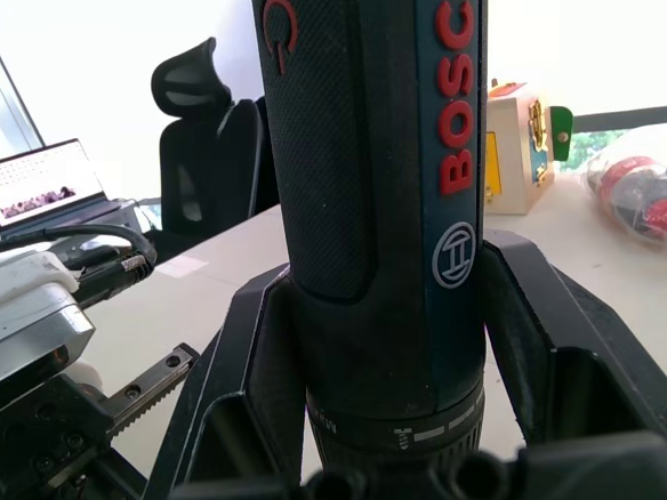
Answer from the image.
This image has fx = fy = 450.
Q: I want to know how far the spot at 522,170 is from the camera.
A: 562 millimetres.
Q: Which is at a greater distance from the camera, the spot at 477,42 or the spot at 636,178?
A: The spot at 636,178.
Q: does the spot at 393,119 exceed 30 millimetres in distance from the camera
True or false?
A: True.
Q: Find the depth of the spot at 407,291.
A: 72 millimetres.
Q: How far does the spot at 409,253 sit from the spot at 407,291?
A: 7 millimetres.
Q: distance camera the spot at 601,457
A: 47 millimetres.
